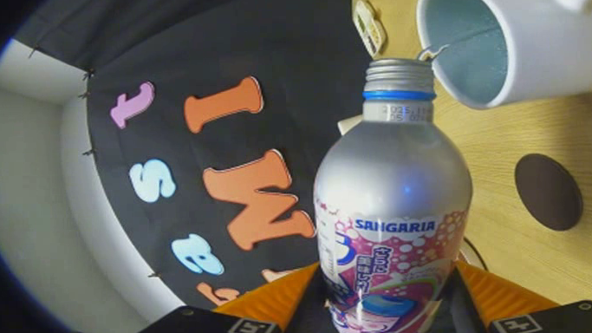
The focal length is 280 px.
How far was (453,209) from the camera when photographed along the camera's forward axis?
87mm

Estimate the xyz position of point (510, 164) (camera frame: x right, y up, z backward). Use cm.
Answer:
(19.2, 0.2, -20.4)

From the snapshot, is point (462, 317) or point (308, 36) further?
point (308, 36)

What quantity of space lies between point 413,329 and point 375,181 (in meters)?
0.093

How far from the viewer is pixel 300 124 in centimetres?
86.6

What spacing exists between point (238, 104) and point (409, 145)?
0.850m

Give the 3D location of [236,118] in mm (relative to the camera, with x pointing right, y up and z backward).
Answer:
(-198, 173, -892)

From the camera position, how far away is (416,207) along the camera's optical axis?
0.277ft

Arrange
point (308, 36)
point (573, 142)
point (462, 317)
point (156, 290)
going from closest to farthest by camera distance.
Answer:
1. point (462, 317)
2. point (573, 142)
3. point (308, 36)
4. point (156, 290)

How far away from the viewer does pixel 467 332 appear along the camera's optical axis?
7.1cm

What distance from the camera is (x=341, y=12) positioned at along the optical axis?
2.507ft

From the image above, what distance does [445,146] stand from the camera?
92 millimetres

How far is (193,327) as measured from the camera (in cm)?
7.8

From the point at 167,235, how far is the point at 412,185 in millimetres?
1153

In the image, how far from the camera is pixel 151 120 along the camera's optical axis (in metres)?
0.943

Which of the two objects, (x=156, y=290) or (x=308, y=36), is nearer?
(x=308, y=36)

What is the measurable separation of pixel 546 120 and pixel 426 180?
0.464 feet

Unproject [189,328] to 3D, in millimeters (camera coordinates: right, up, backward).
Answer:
(-42, -61, -77)

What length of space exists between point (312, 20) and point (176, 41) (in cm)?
49.2

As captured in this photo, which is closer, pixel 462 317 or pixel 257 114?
pixel 462 317

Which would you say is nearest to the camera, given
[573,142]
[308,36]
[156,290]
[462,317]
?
[462,317]

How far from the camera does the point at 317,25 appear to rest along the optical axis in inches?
30.91
